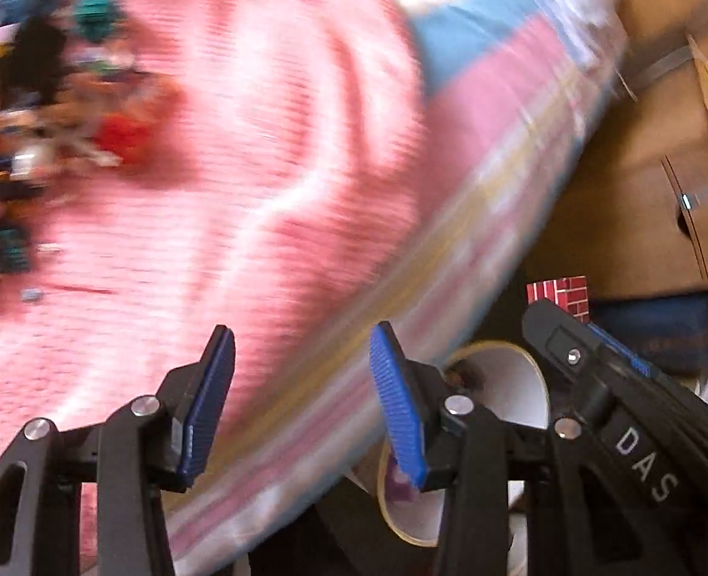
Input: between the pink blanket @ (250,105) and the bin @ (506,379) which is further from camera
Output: the bin
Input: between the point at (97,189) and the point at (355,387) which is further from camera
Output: the point at (355,387)
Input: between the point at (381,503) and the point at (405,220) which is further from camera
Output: the point at (381,503)
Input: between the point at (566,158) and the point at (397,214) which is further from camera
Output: the point at (566,158)
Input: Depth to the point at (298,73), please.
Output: about 0.219 m
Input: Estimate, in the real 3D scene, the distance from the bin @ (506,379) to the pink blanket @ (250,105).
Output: about 0.441 m
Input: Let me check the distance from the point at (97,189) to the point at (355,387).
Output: about 0.216 m
